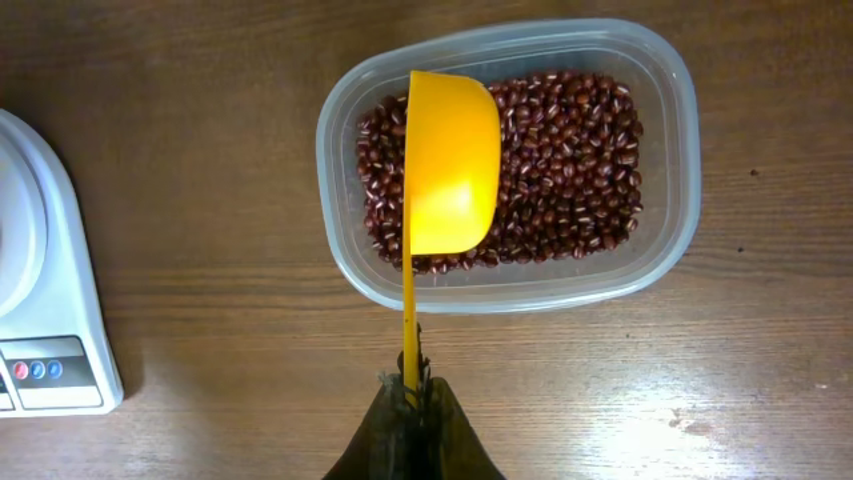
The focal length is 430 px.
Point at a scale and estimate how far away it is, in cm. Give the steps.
Location: (60, 380)
Edges: (61, 165), (61, 415)
Size in pixels = 415 - 165 = 250 px
Physical size: about 17.6 cm
Depth = focal length * physical size / size in pixels = 430 * 17.6 / 250 = 30.3 cm
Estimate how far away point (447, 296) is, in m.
0.20
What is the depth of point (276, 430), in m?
0.30
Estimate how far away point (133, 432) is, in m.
0.32
